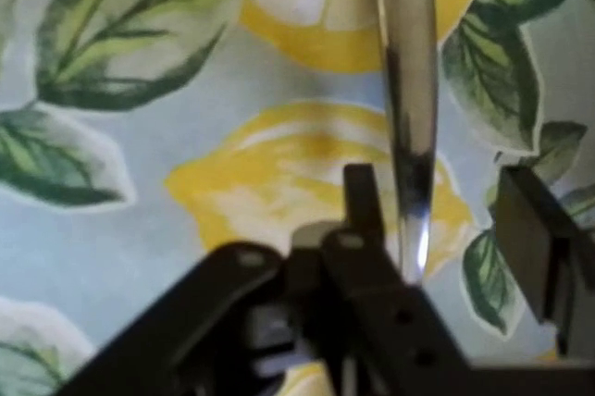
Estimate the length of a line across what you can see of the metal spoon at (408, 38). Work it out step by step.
Actual size ≈ 1.4 cm
Edge pixels: (380, 39), (436, 38)
Size in the image = √((436 - 380)² + (39 - 38)²) = 56 px
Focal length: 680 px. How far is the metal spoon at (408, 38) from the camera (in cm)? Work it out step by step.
Distance = focal length × actual size / size in the image = 680 × 1.4 / 56 = 17.0 cm
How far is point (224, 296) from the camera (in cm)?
10.8
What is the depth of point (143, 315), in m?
0.10
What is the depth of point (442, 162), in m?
0.19
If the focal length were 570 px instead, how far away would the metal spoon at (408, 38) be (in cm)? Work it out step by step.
Distance = focal length × actual size / size in the image = 570 × 1.4 / 56 = 14.2 cm
